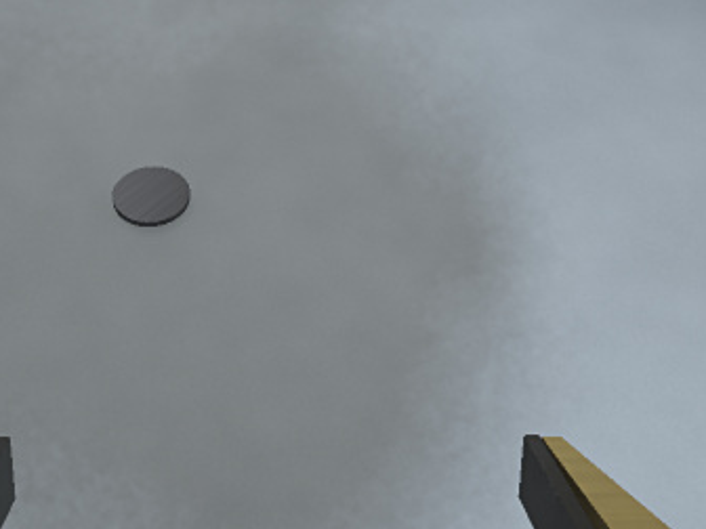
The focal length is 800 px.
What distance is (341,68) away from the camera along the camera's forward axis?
257 millimetres

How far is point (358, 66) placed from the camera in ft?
0.85

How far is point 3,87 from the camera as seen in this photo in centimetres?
23.6

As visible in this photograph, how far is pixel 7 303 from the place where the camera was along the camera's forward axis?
0.622ft

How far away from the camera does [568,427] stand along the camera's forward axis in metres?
0.19

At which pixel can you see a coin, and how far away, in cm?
[150, 196], 21.3 cm

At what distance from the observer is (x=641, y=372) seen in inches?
7.80
